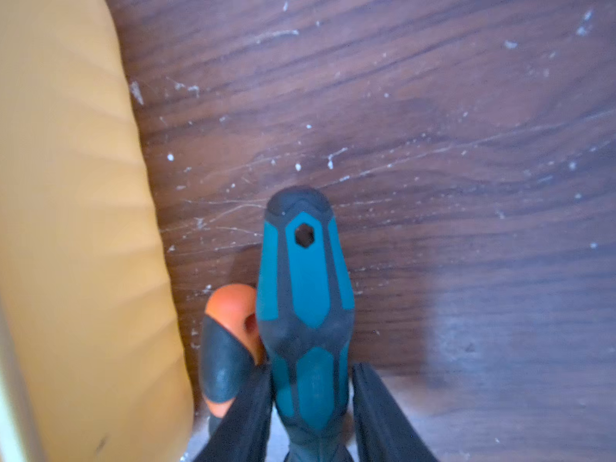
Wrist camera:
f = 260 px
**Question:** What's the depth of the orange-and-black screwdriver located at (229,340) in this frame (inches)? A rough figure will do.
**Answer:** 3 inches

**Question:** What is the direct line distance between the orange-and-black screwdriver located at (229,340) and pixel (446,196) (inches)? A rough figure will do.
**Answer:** 3 inches

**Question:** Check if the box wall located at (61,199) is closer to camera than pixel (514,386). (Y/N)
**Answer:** Y

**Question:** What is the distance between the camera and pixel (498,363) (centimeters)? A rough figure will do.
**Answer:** 9 centimeters

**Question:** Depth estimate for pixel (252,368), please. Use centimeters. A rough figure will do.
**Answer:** 9 centimeters

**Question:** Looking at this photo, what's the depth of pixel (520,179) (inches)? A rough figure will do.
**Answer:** 3 inches

